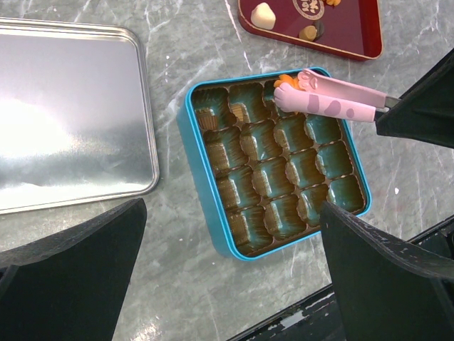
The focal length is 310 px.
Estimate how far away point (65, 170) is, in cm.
29.7
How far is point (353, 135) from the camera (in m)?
0.444
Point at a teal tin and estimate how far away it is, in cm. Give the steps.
Location: (241, 134)
Edges: (246, 76), (299, 241)
Apparent size = sqrt((299 - 246)^2 + (241 - 76)^2) = 173 px
Real size ≈ 18.4 cm
Depth = focal length * real size / apparent size = 310 * 18.4 / 173 = 33.0 cm
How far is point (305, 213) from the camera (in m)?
0.354
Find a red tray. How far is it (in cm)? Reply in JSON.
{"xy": [352, 39], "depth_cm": 47.6}
